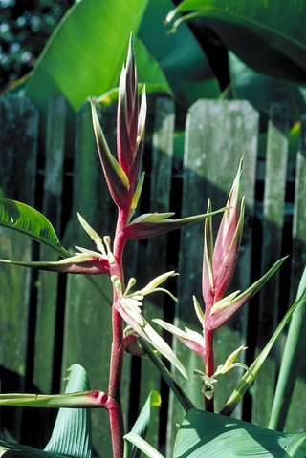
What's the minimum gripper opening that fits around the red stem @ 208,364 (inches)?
0.4 inches
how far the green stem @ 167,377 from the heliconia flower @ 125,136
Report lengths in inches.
10.3 inches
